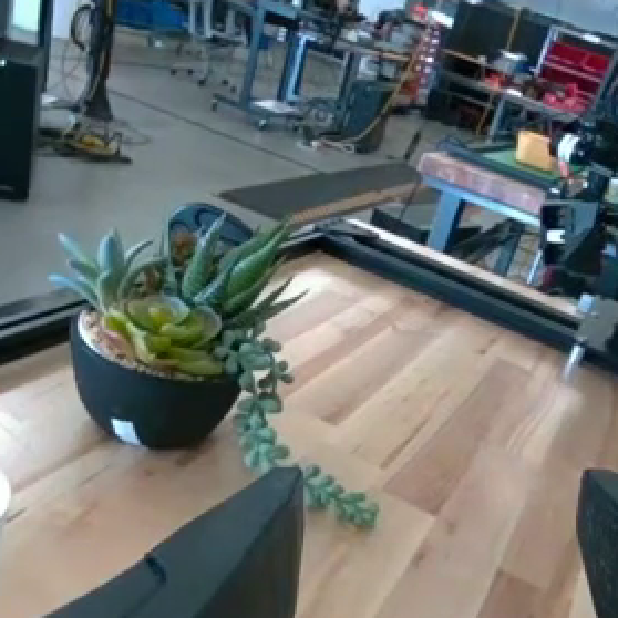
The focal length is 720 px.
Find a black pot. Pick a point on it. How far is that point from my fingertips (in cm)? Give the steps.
Where the fingertips would meet: at (454, 506), depth ≈ 11.0 cm
Black pot: at (158, 410), depth ≈ 38.2 cm
Forward = object depth − fingertip depth = 38.2 − 11.0 = 27.2 cm
Right of the fingertips ≈ -13.2 cm
Down from the fingertips ≈ -0.3 cm
Distance = √(forward² + right² + down²) = √(27.2² + (-13.2)² + (-0.3)²) = 30.2 cm
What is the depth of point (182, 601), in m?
0.066
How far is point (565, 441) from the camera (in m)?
0.573
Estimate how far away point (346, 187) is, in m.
4.659
